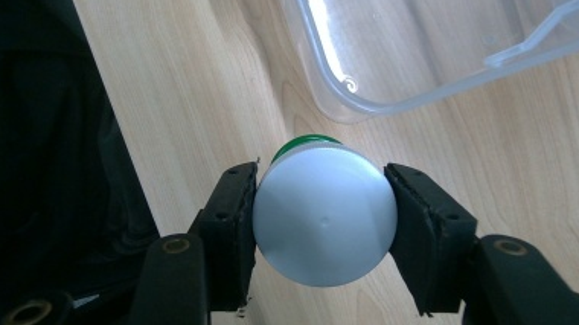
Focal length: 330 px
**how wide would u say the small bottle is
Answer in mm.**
38 mm

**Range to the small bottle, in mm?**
86 mm

